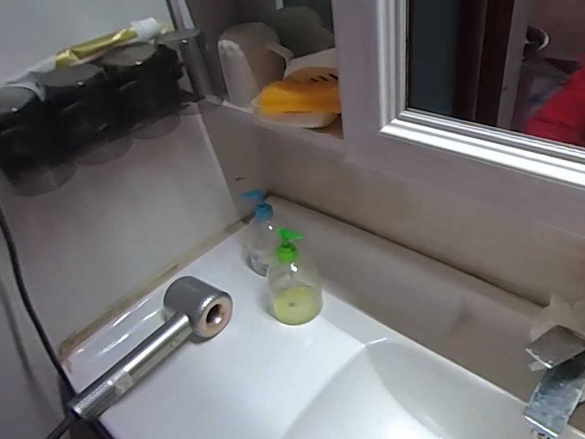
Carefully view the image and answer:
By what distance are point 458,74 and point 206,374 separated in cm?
143.6

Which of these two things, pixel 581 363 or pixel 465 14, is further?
pixel 465 14

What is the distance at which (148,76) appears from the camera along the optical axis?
0.568 metres

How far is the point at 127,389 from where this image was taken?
0.646 m

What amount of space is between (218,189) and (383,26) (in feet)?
1.711

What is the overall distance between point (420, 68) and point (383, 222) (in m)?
0.960

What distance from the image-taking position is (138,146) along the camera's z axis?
2.041 ft

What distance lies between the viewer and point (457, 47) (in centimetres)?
156.3

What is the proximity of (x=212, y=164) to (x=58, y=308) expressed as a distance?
33.3 cm

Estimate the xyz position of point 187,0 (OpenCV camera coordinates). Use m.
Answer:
(-0.146, -0.307, 0.633)

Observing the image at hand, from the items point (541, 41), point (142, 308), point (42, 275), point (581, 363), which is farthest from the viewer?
point (541, 41)

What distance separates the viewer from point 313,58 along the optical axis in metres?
0.606

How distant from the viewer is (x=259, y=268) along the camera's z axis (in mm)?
818

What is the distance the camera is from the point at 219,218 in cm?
89.6

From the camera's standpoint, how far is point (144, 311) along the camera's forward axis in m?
0.794

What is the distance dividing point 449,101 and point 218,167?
3.842 ft

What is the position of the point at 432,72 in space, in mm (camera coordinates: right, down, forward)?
(508, -533, 1556)

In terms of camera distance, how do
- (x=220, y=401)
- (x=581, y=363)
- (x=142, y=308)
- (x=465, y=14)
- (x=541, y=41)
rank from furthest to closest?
(x=541, y=41)
(x=465, y=14)
(x=142, y=308)
(x=220, y=401)
(x=581, y=363)

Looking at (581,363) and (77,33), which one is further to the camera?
(77,33)

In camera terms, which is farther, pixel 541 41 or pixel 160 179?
pixel 541 41

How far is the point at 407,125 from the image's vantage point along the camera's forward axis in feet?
1.465

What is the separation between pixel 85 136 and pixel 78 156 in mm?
27

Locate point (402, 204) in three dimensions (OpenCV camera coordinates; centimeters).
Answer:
(19.7, -2.7, 76.9)
